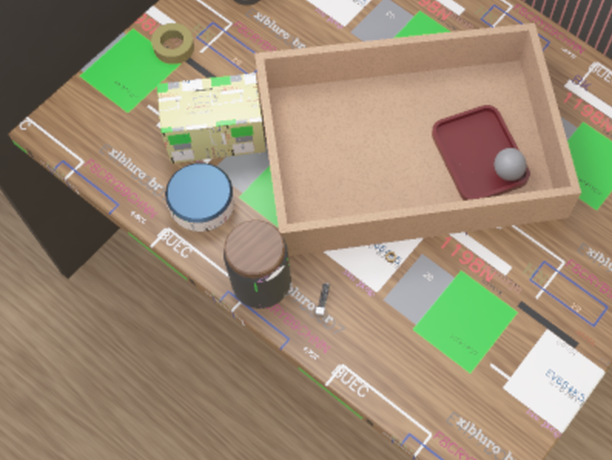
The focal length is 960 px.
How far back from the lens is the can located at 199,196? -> 1.23 m
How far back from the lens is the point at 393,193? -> 1.26 m
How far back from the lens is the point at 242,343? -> 1.99 m
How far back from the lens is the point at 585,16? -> 1.51 m
